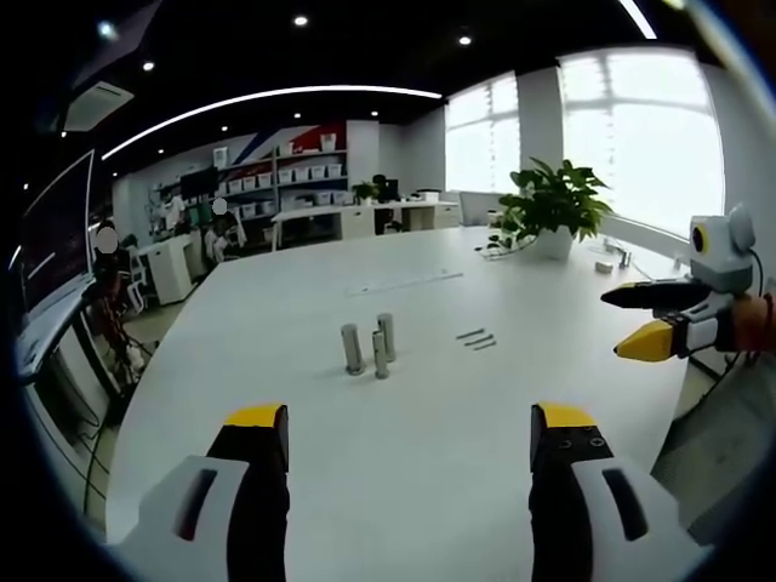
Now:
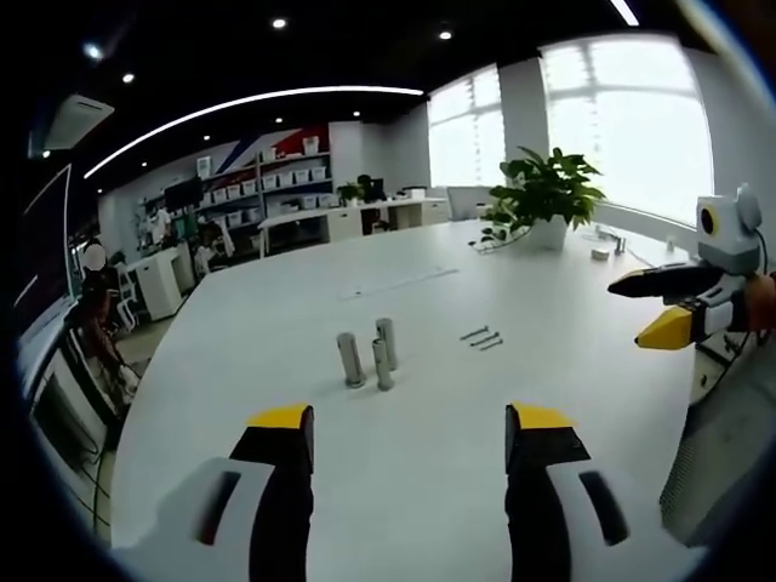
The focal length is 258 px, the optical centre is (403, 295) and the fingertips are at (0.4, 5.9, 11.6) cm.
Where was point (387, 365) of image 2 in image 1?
[385, 356]
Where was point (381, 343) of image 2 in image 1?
[380, 336]
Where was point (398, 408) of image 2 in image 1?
[393, 397]
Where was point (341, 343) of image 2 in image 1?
[344, 333]
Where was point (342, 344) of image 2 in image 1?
[345, 334]
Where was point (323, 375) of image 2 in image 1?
[324, 363]
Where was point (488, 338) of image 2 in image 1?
[482, 339]
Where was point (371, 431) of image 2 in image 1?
[365, 414]
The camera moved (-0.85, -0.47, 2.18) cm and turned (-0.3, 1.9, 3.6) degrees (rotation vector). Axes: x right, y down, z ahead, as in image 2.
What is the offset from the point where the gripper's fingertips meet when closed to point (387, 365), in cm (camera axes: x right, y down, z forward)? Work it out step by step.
Same point in image 1: (385, 356)
Lens distortion: small
Corrected for the turn = (385, 356) rotated by (0.3, -1.9, -3.6) degrees = (380, 356)
Shift in y = 356 - 365 = -9 px, too small to triangulate
Depth by eye ~ 27.2 cm
Right of the camera ~ -1.7 cm
Down from the camera ~ 7.6 cm
From the fingertips = (right, down, depth) - fingertips = (-1.7, 7.6, 27.2) - (0.4, 5.9, 11.6) = (-2.1, 1.7, 15.6) cm
Between the fingers? no
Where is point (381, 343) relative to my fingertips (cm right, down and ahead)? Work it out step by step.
Same point in image 1: (380, 336)
Lens distortion: small
Corrected for the turn = (380, 336) rotated by (0.3, -1.9, -3.6) degrees = (374, 336)
Shift in x = 374 - 381 = -7 px, too small to triangulate
Depth by eye ~ 26.1 cm
Right of the camera ~ -2.3 cm
Down from the camera ~ 5.0 cm
From the fingertips = (right, down, depth) - fingertips = (-2.3, 5.0, 26.1) - (0.4, 5.9, 11.6) = (-2.7, -0.9, 14.5) cm
Between the fingers? no
